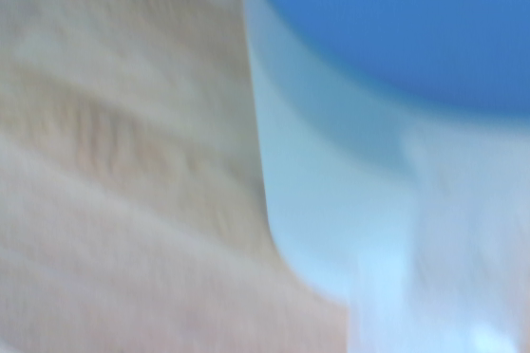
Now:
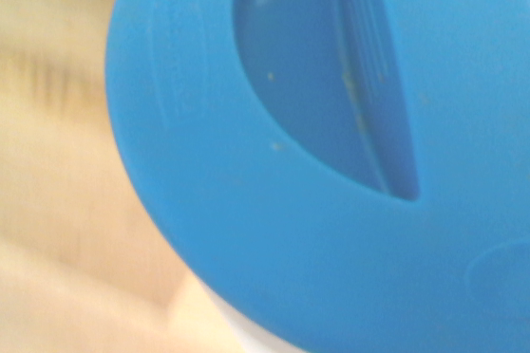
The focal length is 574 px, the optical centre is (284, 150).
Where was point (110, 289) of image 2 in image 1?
out of view
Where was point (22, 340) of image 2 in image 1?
out of view
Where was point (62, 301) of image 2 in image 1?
out of view
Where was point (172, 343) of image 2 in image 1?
out of view
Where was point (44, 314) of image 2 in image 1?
out of view
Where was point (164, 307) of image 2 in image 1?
out of view
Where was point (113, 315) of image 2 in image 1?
out of view
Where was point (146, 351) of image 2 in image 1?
out of view
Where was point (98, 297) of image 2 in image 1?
out of view
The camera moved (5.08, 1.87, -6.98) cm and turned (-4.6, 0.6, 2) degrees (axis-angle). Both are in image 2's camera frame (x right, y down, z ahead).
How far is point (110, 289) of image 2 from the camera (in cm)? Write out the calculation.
Same point in image 1: out of view, so can't triangulate
Estimated depth ≈ 38.6 cm
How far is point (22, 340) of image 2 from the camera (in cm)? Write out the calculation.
Same point in image 1: out of view, so can't triangulate
Estimated depth ≈ 37.5 cm
